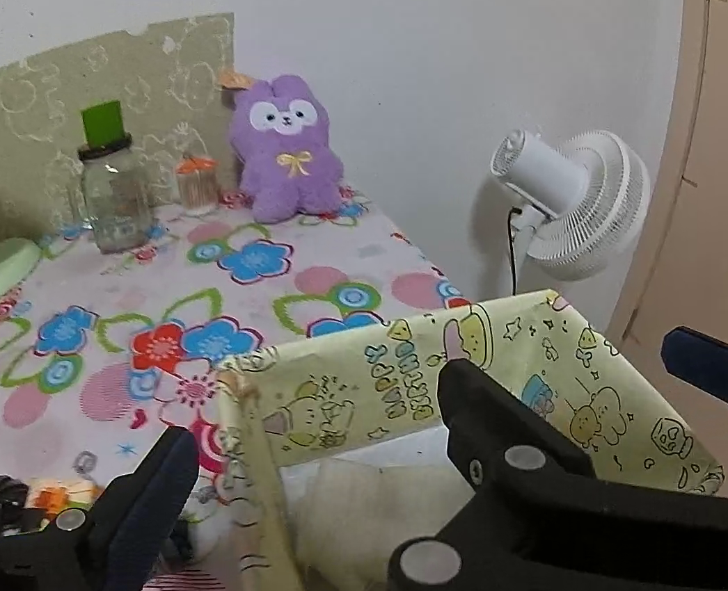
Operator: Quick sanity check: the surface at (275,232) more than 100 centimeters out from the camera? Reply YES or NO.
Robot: NO.
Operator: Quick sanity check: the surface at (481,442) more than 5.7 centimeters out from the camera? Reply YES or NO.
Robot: YES.
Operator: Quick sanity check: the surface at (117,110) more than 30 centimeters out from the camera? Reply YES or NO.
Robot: YES.
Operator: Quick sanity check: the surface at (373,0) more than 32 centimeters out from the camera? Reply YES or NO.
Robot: YES.
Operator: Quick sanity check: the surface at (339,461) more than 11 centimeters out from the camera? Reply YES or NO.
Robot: YES.
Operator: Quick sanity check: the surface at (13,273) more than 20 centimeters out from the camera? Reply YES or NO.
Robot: YES.
